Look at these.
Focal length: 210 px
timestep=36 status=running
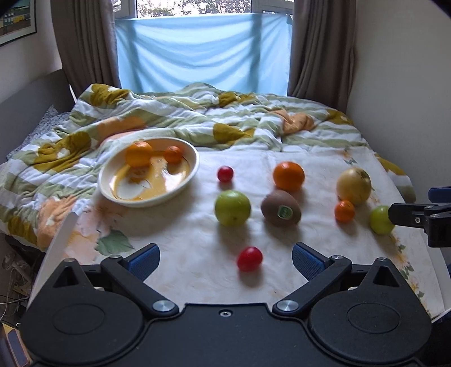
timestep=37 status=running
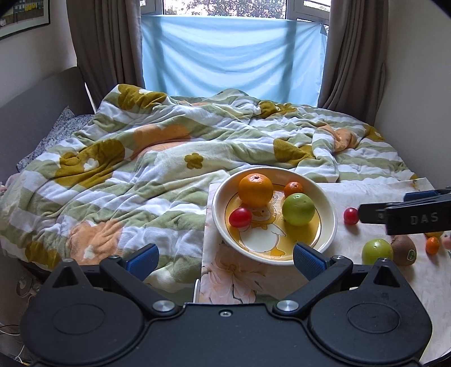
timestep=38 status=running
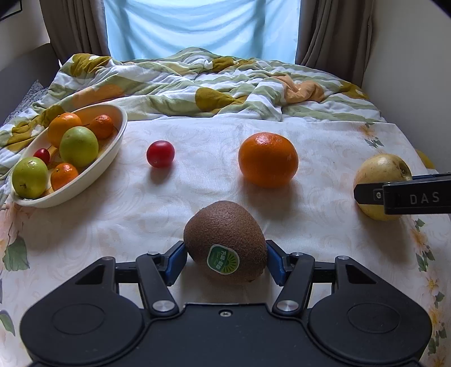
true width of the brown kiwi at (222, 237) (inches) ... 2.2
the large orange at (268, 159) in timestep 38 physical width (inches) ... 2.2
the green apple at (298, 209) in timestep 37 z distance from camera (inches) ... 11.5
